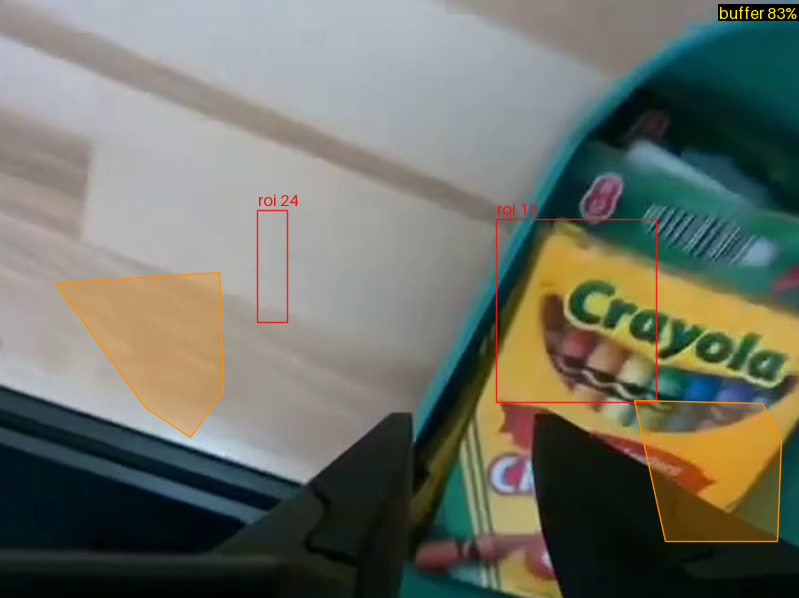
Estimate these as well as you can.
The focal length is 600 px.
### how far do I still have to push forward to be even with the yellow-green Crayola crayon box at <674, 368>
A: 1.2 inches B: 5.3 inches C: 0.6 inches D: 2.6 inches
A

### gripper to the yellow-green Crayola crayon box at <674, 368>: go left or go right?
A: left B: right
B

